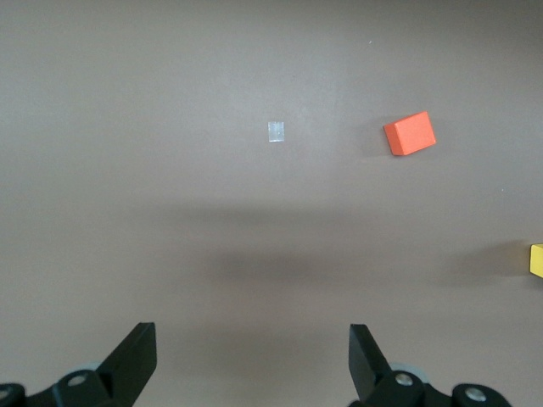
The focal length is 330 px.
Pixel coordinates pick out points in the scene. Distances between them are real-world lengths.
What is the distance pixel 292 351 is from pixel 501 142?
48.9 centimetres

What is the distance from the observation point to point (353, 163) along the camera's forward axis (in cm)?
52.3

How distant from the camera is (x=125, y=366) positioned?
119 millimetres

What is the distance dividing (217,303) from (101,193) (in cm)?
26.3

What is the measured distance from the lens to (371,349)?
0.407ft

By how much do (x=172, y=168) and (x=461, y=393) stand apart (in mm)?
492

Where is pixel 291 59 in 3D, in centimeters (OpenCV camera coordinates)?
(2.6, -22.3, 49.6)

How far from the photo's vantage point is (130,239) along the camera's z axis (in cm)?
54.1

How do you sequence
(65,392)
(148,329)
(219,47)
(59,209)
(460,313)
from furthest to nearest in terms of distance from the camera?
(460,313)
(59,209)
(219,47)
(148,329)
(65,392)

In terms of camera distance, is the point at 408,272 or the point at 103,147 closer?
the point at 103,147

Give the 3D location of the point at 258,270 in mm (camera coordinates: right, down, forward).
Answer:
(-26, 107, 551)

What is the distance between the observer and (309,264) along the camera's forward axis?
55.0 cm

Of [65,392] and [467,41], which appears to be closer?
[65,392]

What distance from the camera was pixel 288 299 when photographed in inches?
22.04

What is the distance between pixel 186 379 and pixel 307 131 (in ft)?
1.578

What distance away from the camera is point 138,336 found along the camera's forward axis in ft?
0.438

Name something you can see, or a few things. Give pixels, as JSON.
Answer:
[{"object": "yellow cube", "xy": [537, 259]}]

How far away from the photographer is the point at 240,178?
0.525m
